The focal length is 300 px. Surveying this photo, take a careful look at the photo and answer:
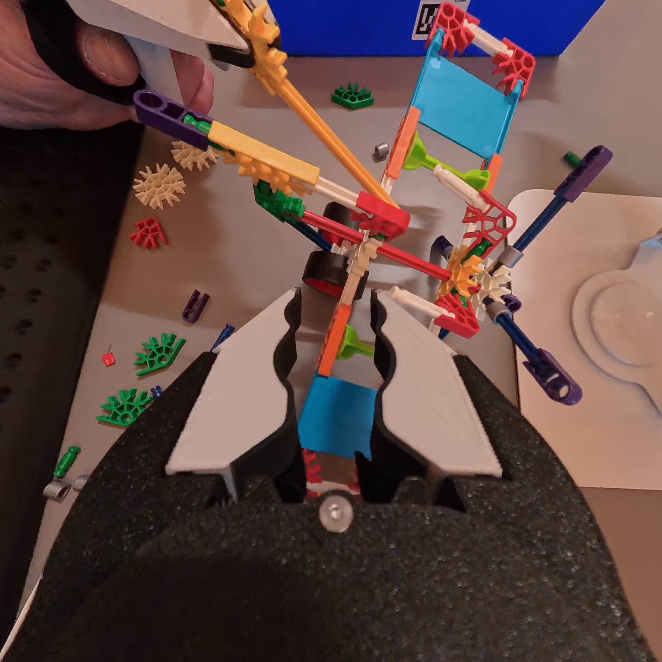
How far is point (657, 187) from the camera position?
0.808 feet

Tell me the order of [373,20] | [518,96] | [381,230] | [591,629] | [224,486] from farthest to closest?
[373,20], [518,96], [381,230], [224,486], [591,629]

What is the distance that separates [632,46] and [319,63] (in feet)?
1.015

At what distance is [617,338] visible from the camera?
0.210 m

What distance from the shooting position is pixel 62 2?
4.16 inches

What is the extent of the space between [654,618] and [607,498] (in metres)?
0.071

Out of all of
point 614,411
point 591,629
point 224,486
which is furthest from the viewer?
point 614,411

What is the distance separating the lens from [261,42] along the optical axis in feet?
0.330

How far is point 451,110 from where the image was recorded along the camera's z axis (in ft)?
0.510

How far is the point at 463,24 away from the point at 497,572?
0.746ft

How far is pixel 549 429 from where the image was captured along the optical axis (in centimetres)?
20.6

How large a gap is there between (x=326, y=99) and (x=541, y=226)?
0.221 m

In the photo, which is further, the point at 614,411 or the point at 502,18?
the point at 502,18

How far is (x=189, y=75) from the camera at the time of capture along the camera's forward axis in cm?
17.1

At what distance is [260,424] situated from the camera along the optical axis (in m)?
0.072

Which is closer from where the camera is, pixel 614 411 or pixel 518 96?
pixel 518 96

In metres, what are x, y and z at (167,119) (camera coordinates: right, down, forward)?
(-0.053, -0.069, 0.096)

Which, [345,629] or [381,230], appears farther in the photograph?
[381,230]

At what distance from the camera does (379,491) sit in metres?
0.193

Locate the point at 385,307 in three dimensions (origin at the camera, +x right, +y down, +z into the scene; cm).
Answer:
(2.2, -1.0, 11.8)

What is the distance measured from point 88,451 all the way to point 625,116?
515 mm

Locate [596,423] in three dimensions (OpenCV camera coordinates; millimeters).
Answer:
(188, 65, 206)

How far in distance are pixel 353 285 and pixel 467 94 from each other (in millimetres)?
125
